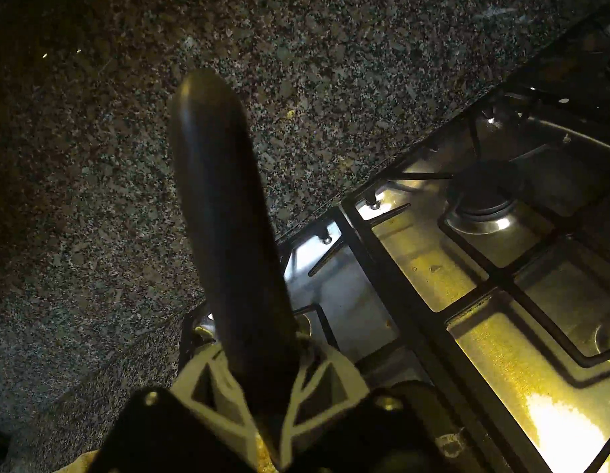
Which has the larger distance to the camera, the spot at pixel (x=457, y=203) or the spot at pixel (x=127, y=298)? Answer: spot at pixel (x=127, y=298)
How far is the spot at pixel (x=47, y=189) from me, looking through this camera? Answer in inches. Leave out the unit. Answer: 16.0
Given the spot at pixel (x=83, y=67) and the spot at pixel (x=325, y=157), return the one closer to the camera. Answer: spot at pixel (x=83, y=67)
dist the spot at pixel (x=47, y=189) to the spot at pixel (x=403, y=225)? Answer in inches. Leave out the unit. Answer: 19.2
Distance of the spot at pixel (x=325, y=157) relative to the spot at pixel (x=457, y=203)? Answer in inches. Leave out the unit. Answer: 8.3
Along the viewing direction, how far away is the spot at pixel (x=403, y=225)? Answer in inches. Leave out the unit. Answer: 15.1
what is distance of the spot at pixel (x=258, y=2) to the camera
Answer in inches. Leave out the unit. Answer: 14.6
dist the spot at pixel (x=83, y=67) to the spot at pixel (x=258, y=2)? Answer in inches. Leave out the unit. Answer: 9.1
